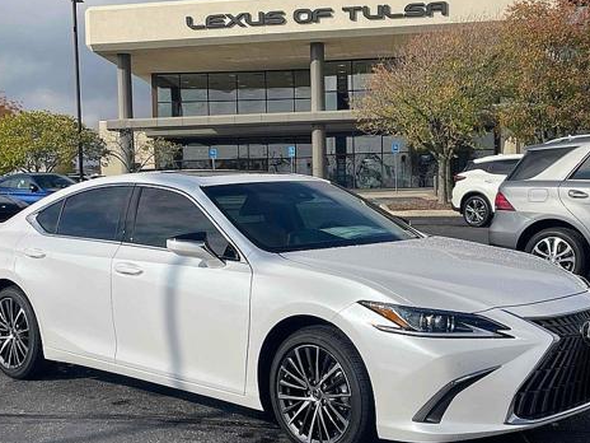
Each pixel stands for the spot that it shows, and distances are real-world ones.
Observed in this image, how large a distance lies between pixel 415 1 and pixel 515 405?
113 ft

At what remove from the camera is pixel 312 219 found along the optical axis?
5.37 m

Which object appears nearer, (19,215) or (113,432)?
(113,432)

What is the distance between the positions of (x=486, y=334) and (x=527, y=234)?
20.6 ft

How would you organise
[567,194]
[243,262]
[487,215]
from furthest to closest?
[487,215] → [567,194] → [243,262]

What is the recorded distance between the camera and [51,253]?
19.2ft

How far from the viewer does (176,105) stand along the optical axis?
46979mm

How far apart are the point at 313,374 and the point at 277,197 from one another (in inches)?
57.4

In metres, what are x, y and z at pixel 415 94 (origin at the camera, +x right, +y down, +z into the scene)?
(3.91, -4.11, 26.97)

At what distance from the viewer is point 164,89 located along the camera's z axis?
4735 cm

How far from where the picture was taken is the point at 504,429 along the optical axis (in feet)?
13.0

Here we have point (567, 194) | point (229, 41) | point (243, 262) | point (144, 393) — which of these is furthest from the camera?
point (229, 41)

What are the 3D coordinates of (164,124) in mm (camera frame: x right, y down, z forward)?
(-6452, -4810, 40920)

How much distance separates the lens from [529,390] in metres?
4.03

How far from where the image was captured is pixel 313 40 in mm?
38423

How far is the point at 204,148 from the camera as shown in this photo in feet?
159

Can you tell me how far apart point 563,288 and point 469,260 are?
572mm

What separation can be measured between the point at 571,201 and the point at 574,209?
0.09 m

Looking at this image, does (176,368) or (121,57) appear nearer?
(176,368)

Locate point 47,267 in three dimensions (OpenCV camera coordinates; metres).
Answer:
(-1.76, 0.33, 5.85)

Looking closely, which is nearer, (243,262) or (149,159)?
(243,262)

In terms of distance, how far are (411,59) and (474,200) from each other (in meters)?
10.3

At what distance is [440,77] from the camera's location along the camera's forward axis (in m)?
27.3
